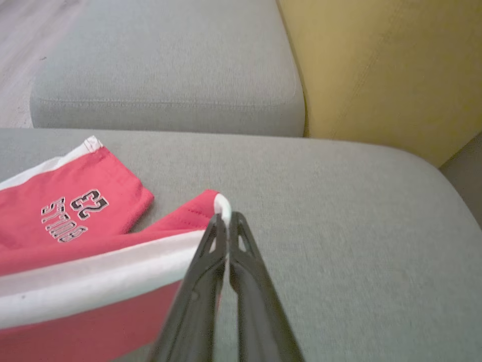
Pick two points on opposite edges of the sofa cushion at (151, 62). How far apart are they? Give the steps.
Real size ~ 53.4 cm
Edges: (45, 59), (296, 68)
Size in the image = sqrt((296 - 45)**2 + (68 - 59)**2) = 251 px
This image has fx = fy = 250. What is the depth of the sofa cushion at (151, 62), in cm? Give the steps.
Distance = focal length * real size / size in the image = 250 * 53.4 / 251 = 53.2 cm
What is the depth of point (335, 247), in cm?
26.7
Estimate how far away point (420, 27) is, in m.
0.296
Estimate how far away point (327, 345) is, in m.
0.214
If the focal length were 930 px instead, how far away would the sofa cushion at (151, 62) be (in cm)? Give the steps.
Distance = focal length * real size / size in the image = 930 * 53.4 / 251 = 197.9 cm
